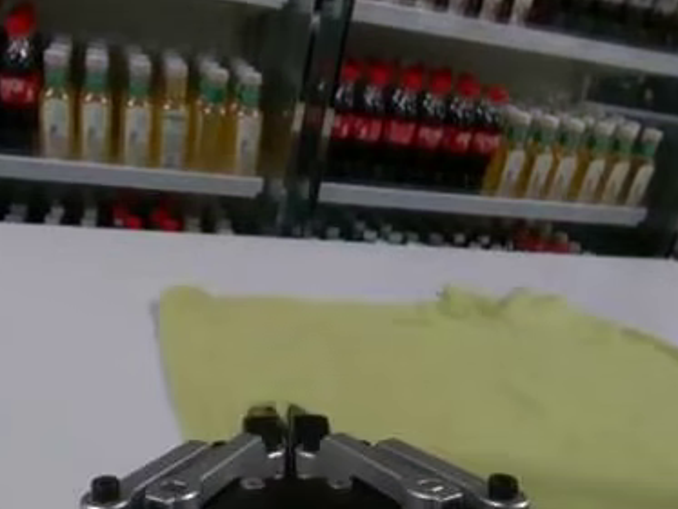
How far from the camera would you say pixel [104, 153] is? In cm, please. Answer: Approx. 108 cm.
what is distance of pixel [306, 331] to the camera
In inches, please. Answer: Approx. 21 in.
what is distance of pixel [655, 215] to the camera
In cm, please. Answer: Approx. 158 cm.
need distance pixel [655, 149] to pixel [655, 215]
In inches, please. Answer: Approx. 6 in.
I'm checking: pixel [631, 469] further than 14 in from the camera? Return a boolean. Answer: True
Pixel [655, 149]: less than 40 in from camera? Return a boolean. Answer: False
